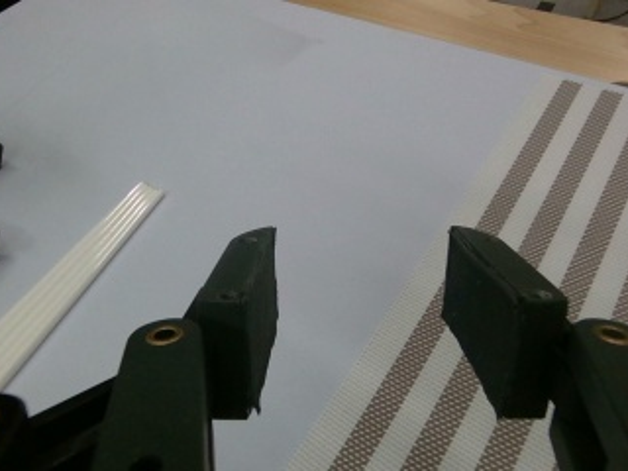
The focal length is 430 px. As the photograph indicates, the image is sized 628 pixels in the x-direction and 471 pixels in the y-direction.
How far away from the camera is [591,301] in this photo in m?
0.182

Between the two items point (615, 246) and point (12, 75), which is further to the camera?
point (12, 75)

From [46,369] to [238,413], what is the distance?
180 millimetres

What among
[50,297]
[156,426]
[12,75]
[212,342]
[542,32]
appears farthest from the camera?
[12,75]

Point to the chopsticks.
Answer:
(59, 295)

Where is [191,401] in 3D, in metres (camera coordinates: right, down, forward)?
(-0.016, 0.021, 0.056)

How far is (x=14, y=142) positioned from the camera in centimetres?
31.7

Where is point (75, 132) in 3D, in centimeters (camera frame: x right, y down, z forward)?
(-17.2, -7.4, 31.1)

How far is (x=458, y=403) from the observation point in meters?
0.169

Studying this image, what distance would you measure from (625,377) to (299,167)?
0.212 metres

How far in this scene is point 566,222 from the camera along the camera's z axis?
204 mm

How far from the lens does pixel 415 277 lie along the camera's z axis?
202 mm

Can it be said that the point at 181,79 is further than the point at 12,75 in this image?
No

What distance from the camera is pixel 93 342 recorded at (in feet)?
0.700

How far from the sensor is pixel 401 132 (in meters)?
0.256

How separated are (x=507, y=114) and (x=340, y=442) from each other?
0.665 ft

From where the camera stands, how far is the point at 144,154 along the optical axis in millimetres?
284

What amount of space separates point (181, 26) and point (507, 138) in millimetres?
286
